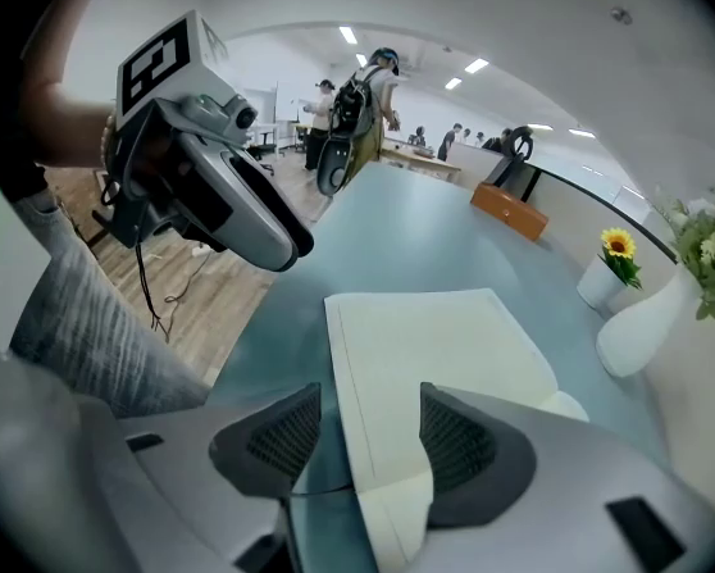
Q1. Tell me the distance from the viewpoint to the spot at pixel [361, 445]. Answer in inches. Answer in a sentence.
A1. The spot at pixel [361, 445] lies at roughly 3.6 in from the camera.

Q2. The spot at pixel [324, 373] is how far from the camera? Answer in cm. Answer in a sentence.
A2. In this image, the depth of the spot at pixel [324, 373] is roughly 12.8 cm.

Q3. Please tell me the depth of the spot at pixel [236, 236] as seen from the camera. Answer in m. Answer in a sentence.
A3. The spot at pixel [236, 236] lies at roughly 0.096 m from the camera.

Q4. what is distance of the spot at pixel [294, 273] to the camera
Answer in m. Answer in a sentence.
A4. The estimated depth of the spot at pixel [294, 273] from the camera is 0.194 m.

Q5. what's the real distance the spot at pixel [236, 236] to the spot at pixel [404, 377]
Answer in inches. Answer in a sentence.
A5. distance from the spot at pixel [236, 236] to the spot at pixel [404, 377] is roughly 5.4 in

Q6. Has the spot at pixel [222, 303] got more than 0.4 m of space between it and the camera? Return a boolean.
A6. True

